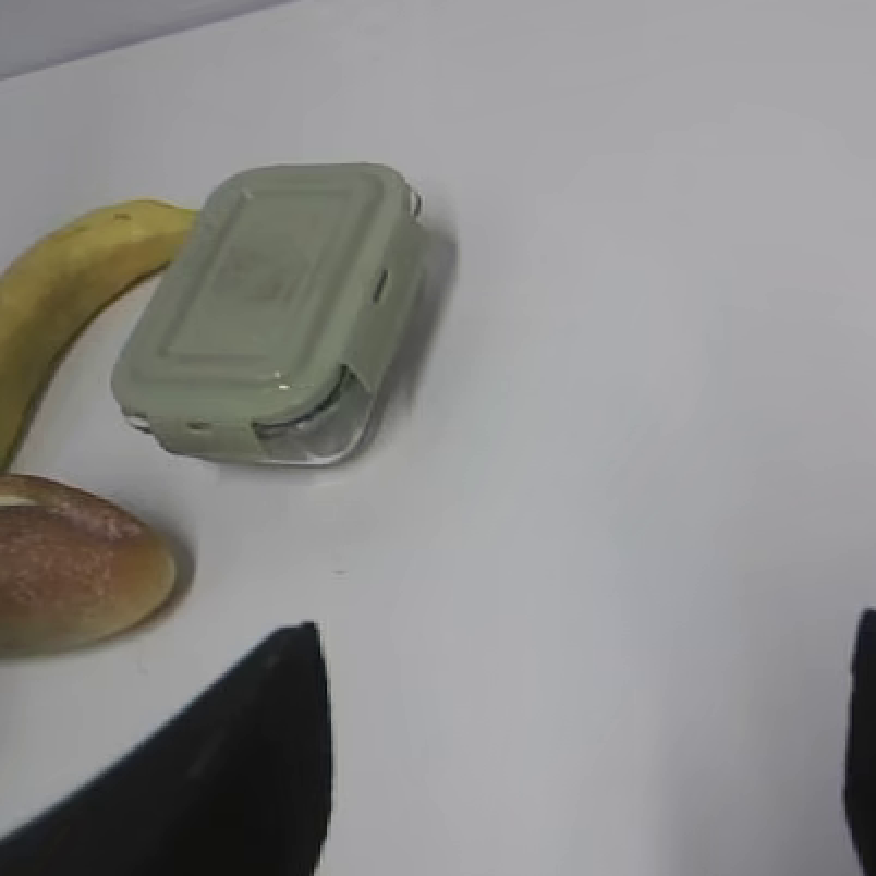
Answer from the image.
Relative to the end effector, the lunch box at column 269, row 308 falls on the left.
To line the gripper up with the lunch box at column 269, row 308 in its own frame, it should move 12 centimeters left and 4 centimeters down.
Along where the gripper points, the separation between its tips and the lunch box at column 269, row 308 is 31 centimeters.
